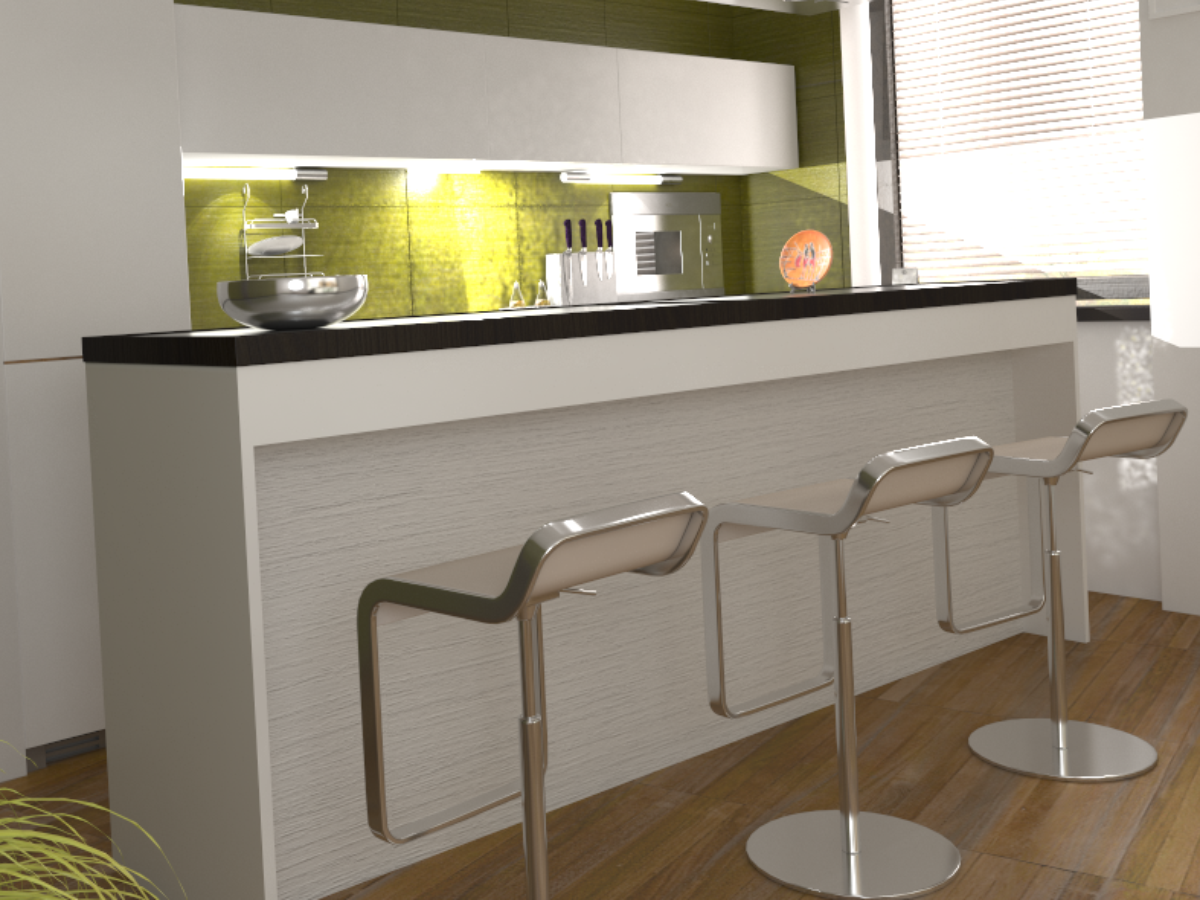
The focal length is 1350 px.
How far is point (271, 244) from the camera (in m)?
4.378
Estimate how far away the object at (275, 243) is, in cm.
440.3
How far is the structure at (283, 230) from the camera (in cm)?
445.9
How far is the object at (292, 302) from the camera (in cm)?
282.2
